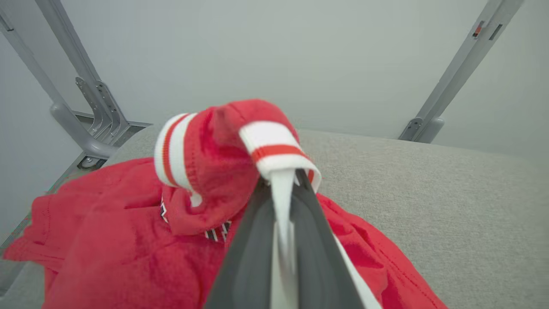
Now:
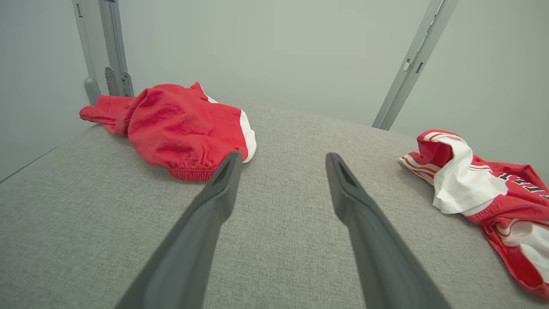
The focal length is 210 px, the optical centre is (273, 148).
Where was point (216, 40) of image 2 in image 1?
[199, 25]
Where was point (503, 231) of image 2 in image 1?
out of view
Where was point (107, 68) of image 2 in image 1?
[77, 79]
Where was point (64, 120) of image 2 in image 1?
[42, 163]
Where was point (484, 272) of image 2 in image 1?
out of view
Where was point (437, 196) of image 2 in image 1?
out of view
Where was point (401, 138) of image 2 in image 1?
[487, 180]
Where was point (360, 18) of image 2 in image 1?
out of view
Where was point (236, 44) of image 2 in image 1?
[226, 27]
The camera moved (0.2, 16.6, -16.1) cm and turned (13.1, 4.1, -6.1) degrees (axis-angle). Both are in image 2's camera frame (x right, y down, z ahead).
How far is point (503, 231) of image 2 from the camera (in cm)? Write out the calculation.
In image 1: out of view, so can't triangulate
Depth by eye ≈ 23.0 cm
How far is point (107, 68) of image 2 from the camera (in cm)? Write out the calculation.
In image 1: (77, 79)
Lens distortion: too large to triangulate
Depth by eye ≈ 73.4 cm
